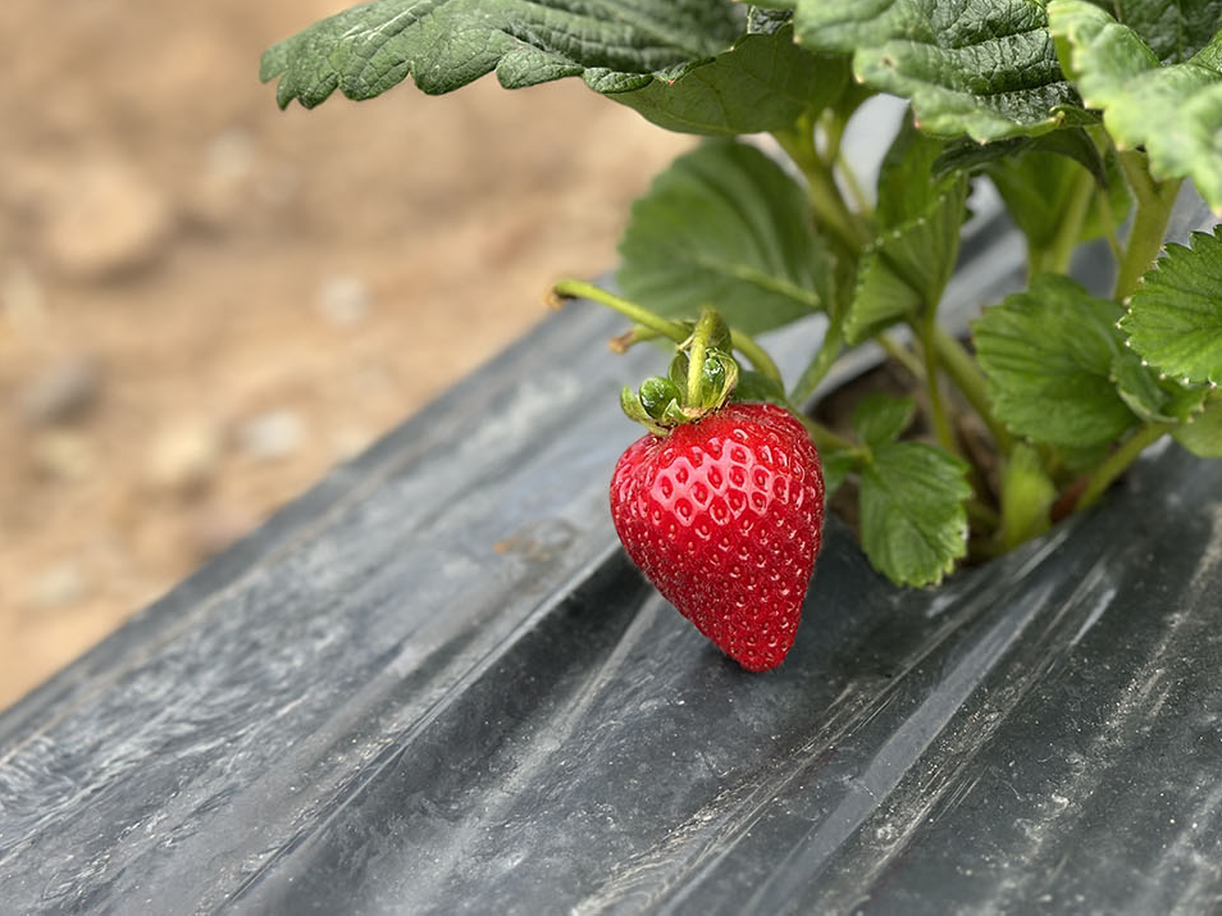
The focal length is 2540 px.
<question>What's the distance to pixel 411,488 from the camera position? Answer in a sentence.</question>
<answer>I'd say 51.7 centimetres.</answer>
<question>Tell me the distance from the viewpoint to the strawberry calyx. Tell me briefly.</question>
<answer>Maybe 40.1 centimetres.</answer>
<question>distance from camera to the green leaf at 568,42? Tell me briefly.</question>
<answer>40.6 centimetres, roughly.</answer>
